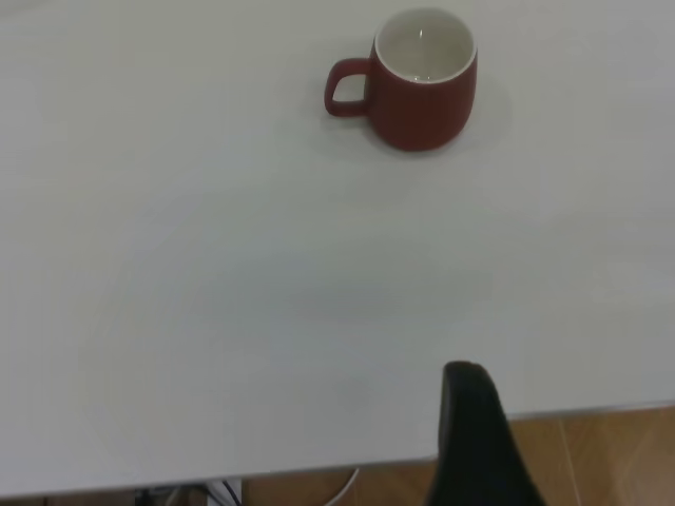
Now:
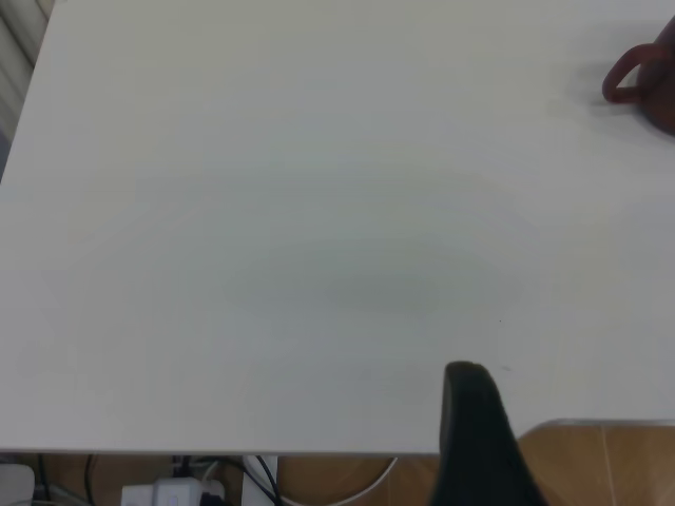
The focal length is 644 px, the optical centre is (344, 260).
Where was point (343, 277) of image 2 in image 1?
[276, 294]
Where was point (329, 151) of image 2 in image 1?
[255, 168]
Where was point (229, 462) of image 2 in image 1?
[195, 487]
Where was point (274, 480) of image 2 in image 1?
[239, 500]
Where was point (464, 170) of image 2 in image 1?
[389, 179]
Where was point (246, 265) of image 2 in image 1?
[177, 290]
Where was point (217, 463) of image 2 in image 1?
[179, 489]
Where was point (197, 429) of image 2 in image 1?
[136, 462]
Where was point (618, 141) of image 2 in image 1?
[535, 141]
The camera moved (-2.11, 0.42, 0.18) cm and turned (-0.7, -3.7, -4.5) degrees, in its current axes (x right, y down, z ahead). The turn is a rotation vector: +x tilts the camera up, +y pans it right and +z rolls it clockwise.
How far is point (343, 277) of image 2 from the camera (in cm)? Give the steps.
Same point in image 1: (276, 294)
Lens distortion: small
Without the rotation = (276, 294) rotated by (0.7, 3.7, 4.5) degrees = (316, 282)
Disparity in x = 316 - 343 = -27 px
Pixels from centre = 316 - 344 = -28 px
Depth = (focal length · move right - pixels from centre · move ahead) / disparity = (644 · (-2.11) - (-28) · 0.18) / (-27) = (-1358.84 - (-5.04)) / (-27) = -1353.8 / (-27) = 50.1 cm
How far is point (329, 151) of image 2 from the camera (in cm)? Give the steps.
Same point in image 1: (255, 168)
Lens distortion: small
Without the rotation = (255, 168) rotated by (0.7, 3.7, 4.5) degrees = (305, 156)
Disparity in x = 305 - 329 = -24 px
Pixels from centre = 305 - 344 = -39 px
Depth = (focal length · move right - pixels from centre · move ahead) / disparity = (644 · (-2.11) - (-39) · 0.18) / (-24) = (-1358.84 - (-7.02)) / (-24) = -1351.82 / (-24) = 56.3 cm
